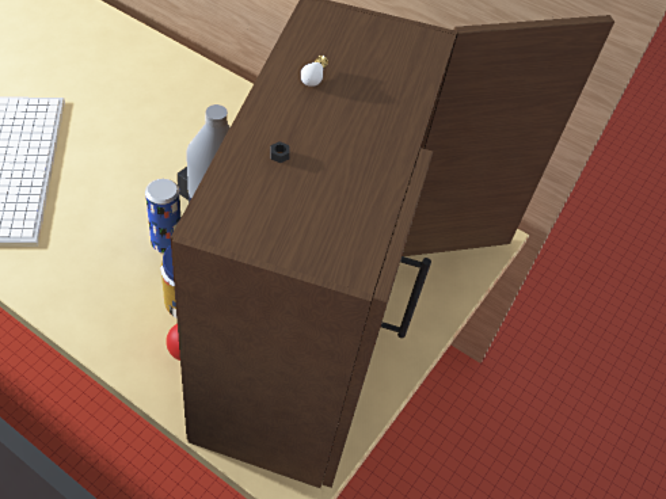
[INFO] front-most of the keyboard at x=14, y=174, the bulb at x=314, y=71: The bulb.
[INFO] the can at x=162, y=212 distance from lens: 121.6 centimetres.
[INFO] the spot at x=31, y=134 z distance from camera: 141.9 centimetres.
